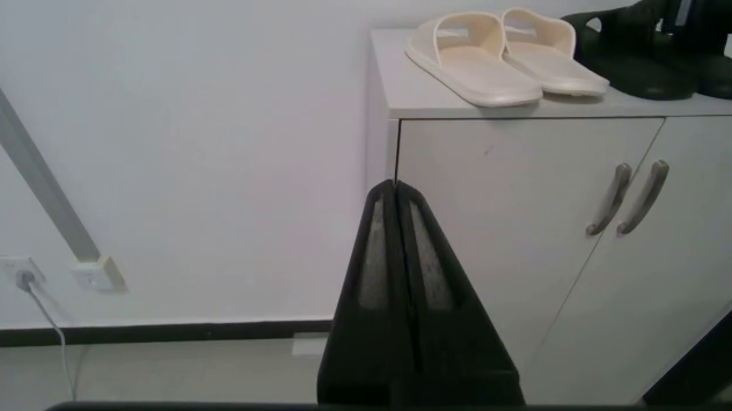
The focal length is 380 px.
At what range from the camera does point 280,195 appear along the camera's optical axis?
593 millimetres

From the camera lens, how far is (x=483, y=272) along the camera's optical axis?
15.46 inches

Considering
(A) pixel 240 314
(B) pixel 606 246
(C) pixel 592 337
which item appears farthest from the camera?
(A) pixel 240 314

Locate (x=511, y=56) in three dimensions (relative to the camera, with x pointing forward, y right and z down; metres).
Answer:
(0.328, 0.125, -0.129)

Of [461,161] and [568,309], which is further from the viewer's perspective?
[568,309]

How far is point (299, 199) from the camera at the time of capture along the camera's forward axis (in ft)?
1.972

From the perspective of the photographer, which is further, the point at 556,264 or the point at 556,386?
the point at 556,386

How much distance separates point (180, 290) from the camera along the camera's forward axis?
706 mm

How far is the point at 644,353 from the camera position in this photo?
1.743 ft

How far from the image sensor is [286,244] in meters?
0.656

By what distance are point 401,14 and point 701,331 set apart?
575mm

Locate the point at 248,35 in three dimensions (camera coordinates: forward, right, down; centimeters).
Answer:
(45.9, -14.4, -20.8)

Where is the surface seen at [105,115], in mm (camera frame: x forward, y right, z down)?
(501, -350, -121)

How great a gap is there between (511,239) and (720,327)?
1.265 feet

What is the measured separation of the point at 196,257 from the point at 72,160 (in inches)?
9.25

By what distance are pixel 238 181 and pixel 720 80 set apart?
555 mm

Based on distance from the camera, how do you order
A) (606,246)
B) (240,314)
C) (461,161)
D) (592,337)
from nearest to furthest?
(461,161), (606,246), (592,337), (240,314)

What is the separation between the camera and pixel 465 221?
0.345 meters

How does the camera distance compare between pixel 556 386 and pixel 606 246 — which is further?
pixel 556 386

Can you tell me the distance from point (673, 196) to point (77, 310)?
95.0 cm

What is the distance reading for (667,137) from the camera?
31.1cm

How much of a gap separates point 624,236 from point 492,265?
0.135 metres

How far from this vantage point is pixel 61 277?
0.666 meters
